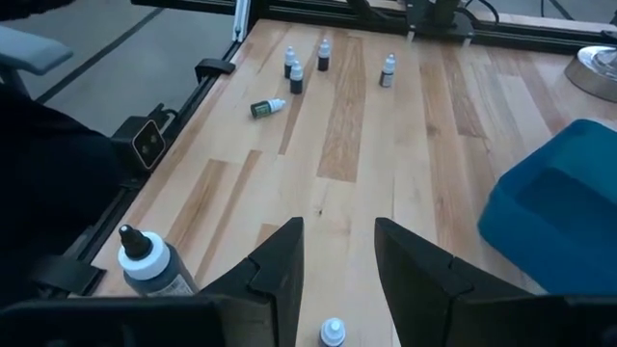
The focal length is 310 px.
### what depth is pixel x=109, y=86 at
1.86 metres

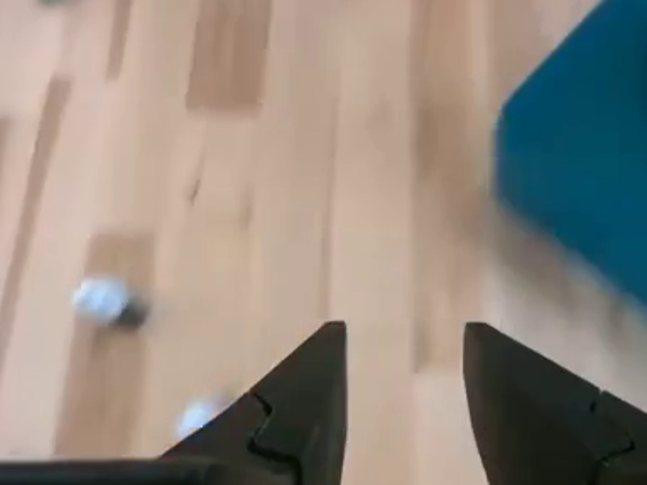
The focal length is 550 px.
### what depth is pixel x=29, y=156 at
0.33 metres

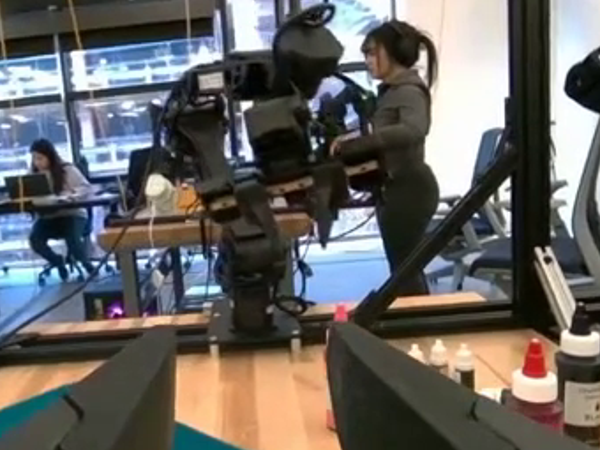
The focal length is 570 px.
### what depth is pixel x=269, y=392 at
0.62 metres

